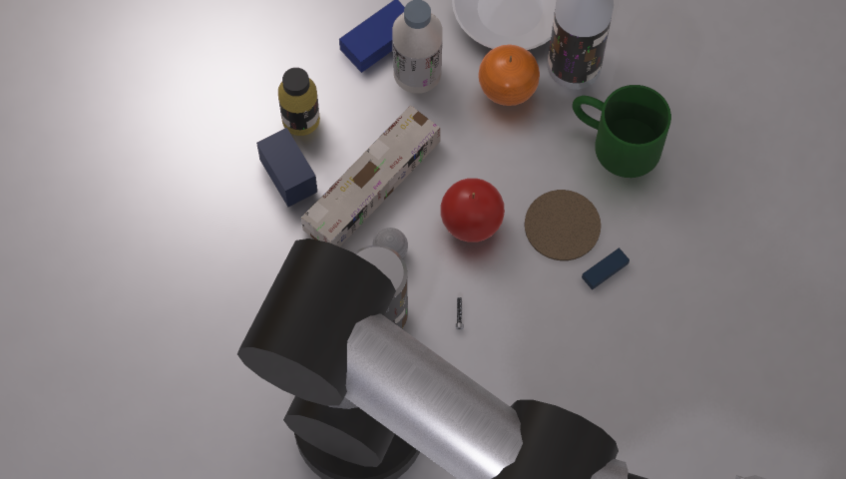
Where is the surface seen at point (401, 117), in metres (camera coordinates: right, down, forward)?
(-0.024, -0.139, 1.965)

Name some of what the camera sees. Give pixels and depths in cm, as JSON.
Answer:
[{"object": "bottle", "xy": [417, 48], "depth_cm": 192.7}, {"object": "block", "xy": [371, 37], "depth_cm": 201.8}]

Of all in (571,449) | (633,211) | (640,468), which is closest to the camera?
(571,449)

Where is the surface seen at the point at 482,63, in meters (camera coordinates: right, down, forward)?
(0.068, -0.203, 1.981)

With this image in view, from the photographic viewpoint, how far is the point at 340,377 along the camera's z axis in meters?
1.56

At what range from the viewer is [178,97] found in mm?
2016

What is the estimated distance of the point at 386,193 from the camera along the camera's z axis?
195.3 centimetres

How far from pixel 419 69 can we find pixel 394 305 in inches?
12.07

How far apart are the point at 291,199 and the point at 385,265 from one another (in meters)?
0.20

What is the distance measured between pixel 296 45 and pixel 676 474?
2.202 ft

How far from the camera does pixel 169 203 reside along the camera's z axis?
1962 millimetres

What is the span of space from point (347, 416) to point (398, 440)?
0.498 ft

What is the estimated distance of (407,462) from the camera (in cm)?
181.0

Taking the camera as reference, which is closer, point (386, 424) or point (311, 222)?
point (386, 424)

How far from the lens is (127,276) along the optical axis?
6.318 ft

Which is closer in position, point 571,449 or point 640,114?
point 571,449

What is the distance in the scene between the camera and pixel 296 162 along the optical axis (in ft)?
6.34

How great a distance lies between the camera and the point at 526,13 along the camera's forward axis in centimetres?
205.8
